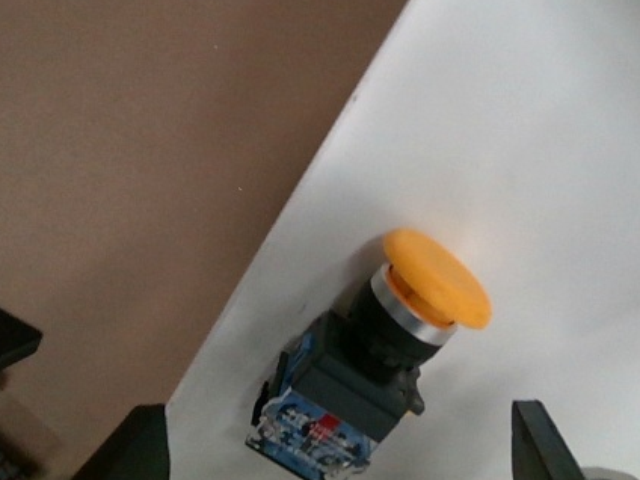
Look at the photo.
Give me the range from the camera to the drawer floor seen at (616,183). Use m. Number only. 0.183
Give me the depth of the yellow button seen at (397,356). Use m. Number only. 0.192
Relative to the camera, is the surface at (495,378) farther off than the surface at (190,242)? no
Tell me how far into the scene the surface at (267,385) sits, measured from the camera. Use m. Number only. 0.217
